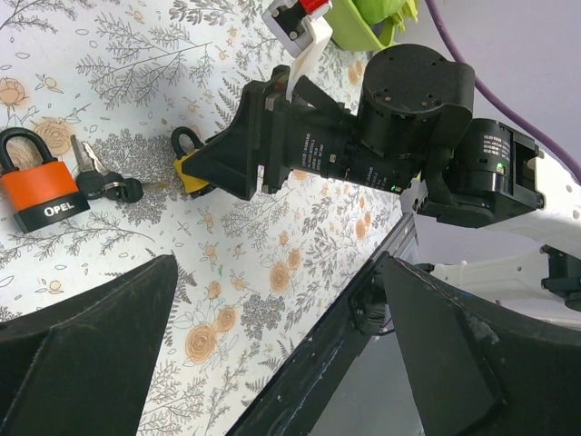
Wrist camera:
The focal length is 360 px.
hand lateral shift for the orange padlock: left: 16.7 centimetres
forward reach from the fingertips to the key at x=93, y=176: 13.2 centimetres
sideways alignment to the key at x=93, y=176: left: 15.6 centimetres
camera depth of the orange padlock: 24.9 centimetres
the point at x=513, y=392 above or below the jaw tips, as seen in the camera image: below
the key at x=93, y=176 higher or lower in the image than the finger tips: higher
